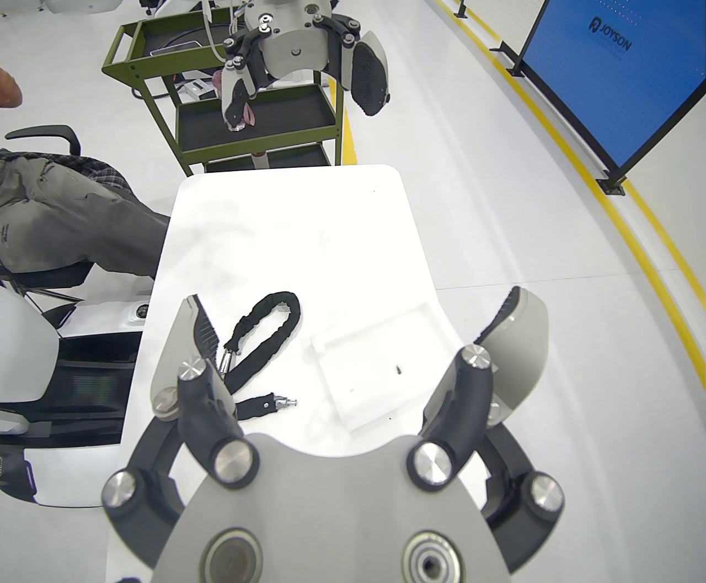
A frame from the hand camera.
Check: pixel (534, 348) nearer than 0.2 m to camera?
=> Yes
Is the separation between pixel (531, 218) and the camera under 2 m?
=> Yes
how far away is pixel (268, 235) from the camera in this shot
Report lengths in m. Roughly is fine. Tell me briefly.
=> Roughly 0.62 m from the viewpoint.
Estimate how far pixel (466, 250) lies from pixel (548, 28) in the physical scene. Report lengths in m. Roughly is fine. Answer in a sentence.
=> I get 2.24 m.
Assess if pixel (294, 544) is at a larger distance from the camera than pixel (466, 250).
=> No
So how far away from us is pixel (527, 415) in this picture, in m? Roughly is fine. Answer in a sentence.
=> I'd estimate 1.02 m.
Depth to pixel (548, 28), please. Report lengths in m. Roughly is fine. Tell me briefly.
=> Close to 1.87 m.
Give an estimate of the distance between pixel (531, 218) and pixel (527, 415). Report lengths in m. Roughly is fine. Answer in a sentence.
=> They're about 1.11 m apart.
